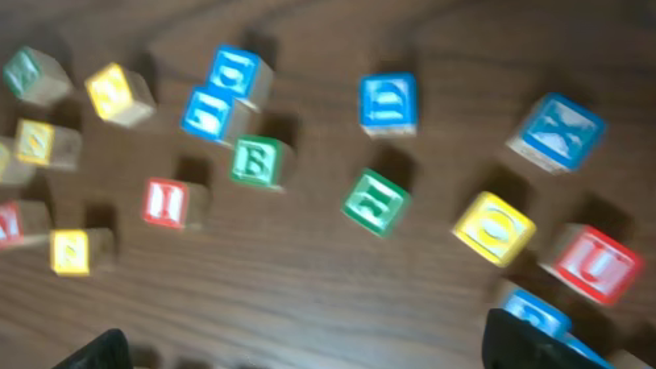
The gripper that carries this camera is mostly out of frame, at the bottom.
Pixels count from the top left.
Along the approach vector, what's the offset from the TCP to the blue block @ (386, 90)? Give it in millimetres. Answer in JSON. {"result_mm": 182}
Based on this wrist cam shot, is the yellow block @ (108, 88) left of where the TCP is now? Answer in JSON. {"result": true}
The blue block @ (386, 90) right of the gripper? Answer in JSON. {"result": true}
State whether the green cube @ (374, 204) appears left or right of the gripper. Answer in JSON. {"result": "right"}
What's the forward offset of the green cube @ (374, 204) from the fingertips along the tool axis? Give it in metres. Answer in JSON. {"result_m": 0.155}
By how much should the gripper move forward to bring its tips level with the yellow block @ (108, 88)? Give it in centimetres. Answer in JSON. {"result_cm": 23.5}
